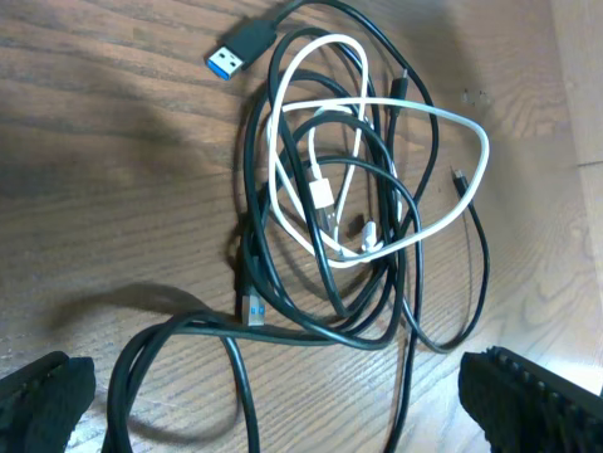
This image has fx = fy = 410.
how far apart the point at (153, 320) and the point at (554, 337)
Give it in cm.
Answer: approx. 57.0 cm
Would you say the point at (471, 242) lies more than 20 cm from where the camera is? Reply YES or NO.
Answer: YES
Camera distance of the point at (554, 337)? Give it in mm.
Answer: approx. 552 mm
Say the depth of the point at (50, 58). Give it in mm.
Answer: approx. 132 mm
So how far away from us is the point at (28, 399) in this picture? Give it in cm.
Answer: approx. 7.3 cm
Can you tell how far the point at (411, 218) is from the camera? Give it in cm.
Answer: approx. 27.3 cm
